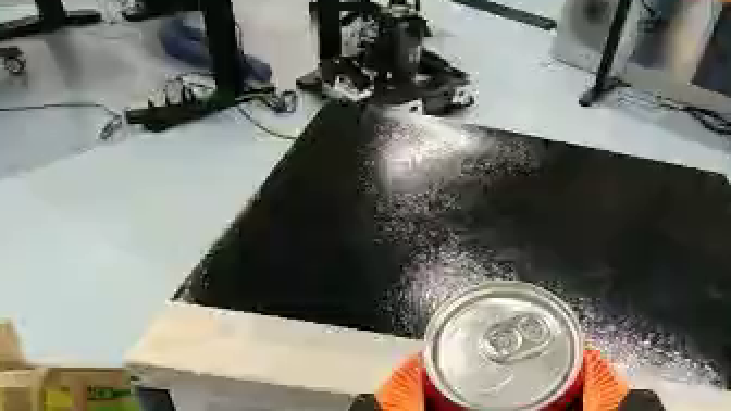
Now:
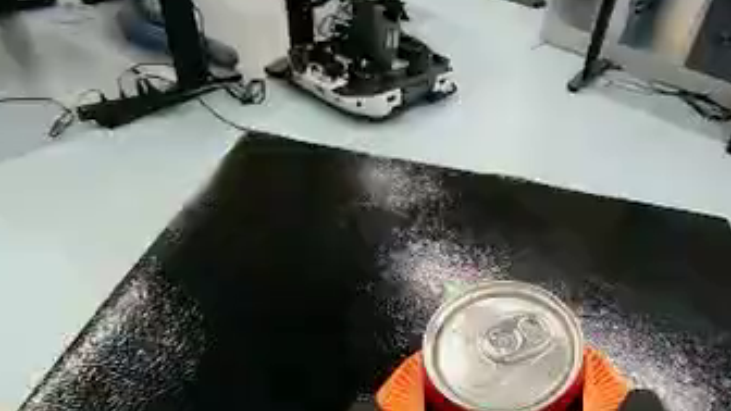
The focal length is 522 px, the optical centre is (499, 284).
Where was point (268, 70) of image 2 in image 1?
[300, 82]
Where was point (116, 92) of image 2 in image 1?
[162, 99]
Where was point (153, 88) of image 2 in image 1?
[195, 96]
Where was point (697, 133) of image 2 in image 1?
[703, 145]
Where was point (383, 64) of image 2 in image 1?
[406, 76]
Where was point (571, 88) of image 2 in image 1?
[582, 102]
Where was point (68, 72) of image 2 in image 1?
[112, 83]
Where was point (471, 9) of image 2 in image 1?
[486, 30]
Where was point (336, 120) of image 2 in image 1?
hidden
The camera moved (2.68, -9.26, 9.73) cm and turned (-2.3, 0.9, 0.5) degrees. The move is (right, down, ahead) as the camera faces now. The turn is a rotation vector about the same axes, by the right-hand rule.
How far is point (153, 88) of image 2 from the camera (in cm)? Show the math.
Same point in image 1: (195, 96)
Lens distortion: small
With the camera's turn undone = (195, 96) rotated by (2.3, -0.9, -0.5) degrees = (177, 73)
Disparity in x = 177 - 153 = 24 px
Pixels from centre = 177 - 499 = -322 px
Depth = (focal length * move right - pixels from centre * move ahead) / disparity = (522 * 2.68 - (-322) * 9.73) / 24 = (1398.96 - (-3133.06)) / 24 = 4532.02 / 24 = 188.8 cm
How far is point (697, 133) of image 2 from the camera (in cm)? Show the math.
Same point in image 1: (703, 145)
Lens distortion: small
With the camera's turn undone = (703, 145) rotated by (2.3, -0.9, -0.5) degrees = (695, 121)
Disparity in y = 121 - 133 = -12 px
Pixels from centre = 121 - 284 = -163 px
Depth = (focal length * move down - pixels from centre * move ahead) / disparity = (522 * (-9.26) - (-163) * 9.73) / (-12) = (-4833.72 - (-1585.99)) / (-12) = -3247.73 / (-12) = 270.6 cm
